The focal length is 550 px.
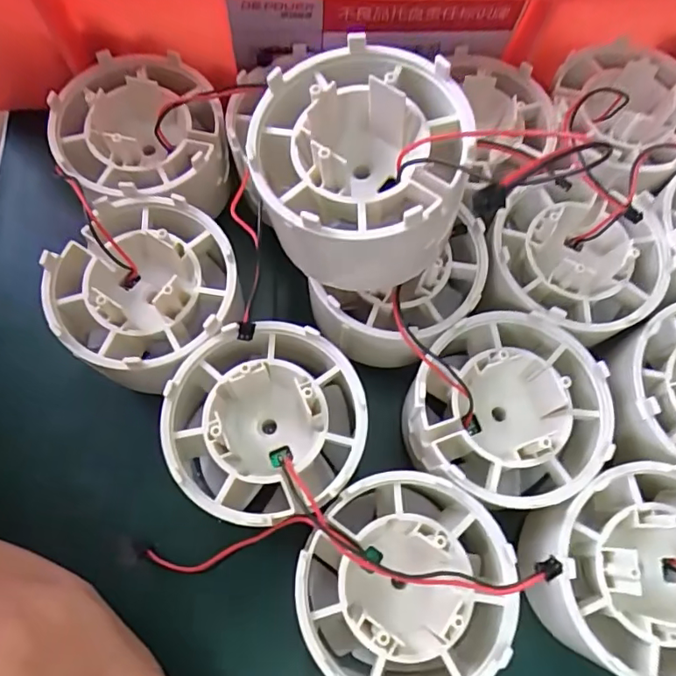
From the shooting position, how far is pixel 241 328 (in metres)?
0.143

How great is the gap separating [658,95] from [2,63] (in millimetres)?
215

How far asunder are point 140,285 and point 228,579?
0.091 meters

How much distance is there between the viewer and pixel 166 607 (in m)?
0.161

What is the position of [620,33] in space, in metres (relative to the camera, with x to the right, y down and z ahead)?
(0.092, -0.099, 0.179)

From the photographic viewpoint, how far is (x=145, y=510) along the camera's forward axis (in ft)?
0.537

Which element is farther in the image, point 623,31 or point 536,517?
point 623,31

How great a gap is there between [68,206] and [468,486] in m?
0.174

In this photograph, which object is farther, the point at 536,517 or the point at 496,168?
the point at 496,168

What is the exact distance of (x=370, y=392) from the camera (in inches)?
7.28

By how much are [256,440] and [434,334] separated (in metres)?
0.057

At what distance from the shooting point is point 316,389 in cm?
14.4

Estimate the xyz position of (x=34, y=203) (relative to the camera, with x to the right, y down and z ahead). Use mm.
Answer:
(-115, -51, 207)

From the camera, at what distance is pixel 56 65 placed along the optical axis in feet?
0.574

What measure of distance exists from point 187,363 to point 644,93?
0.170 metres

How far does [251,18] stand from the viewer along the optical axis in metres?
0.169

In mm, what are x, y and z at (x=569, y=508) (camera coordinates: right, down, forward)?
(57, 42, 135)

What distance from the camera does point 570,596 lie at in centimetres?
12.8

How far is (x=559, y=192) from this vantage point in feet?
0.529

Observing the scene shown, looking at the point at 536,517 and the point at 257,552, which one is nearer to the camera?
the point at 536,517

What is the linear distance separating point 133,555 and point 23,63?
158 mm
